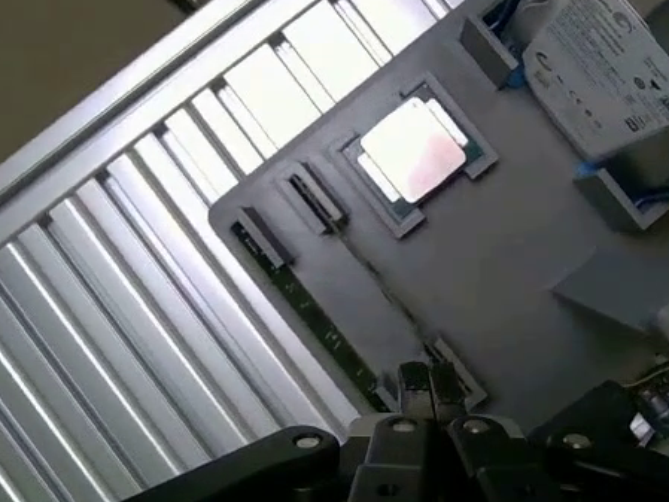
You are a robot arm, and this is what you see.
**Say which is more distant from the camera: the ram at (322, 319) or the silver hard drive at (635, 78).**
the ram

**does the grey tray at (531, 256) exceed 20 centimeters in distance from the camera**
yes

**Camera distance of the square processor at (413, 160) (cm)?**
about 28.4 centimeters

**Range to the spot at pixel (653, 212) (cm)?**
about 25.0 centimeters

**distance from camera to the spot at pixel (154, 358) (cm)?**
about 32.6 centimeters

